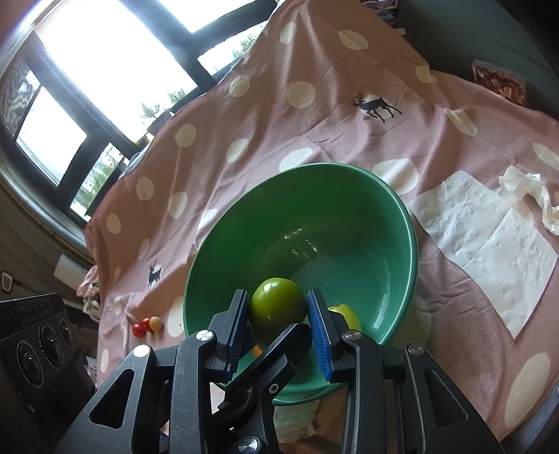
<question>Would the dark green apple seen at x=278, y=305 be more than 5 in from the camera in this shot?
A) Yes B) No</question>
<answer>B</answer>
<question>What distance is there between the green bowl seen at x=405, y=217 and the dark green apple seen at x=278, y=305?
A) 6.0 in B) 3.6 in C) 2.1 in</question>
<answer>B</answer>
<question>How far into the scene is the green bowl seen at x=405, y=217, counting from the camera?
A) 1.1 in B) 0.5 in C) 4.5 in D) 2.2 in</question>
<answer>C</answer>
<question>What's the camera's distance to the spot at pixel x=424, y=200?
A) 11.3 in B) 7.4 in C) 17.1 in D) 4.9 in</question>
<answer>B</answer>
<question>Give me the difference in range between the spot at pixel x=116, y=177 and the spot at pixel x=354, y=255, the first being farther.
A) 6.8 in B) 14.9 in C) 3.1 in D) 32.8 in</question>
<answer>D</answer>
